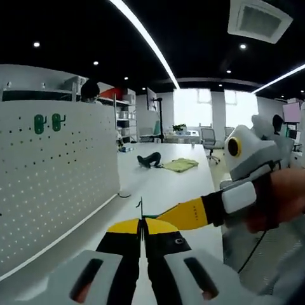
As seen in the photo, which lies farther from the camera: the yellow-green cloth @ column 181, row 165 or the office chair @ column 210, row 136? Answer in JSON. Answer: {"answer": "office chair"}
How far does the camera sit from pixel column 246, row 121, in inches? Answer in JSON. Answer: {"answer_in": 185.5}
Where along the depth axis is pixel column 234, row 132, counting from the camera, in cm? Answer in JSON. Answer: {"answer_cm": 15.6}
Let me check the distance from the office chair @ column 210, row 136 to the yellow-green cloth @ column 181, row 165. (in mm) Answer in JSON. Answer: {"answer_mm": 3301}
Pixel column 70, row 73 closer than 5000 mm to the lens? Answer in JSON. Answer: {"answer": true}
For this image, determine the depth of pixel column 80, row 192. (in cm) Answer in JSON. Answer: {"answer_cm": 35.3}
